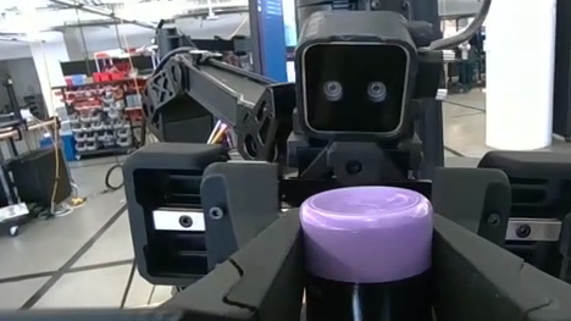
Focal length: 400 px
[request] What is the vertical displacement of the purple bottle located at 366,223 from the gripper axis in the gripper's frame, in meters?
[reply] up: 0.012 m
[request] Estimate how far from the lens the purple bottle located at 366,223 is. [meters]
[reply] 0.088 m
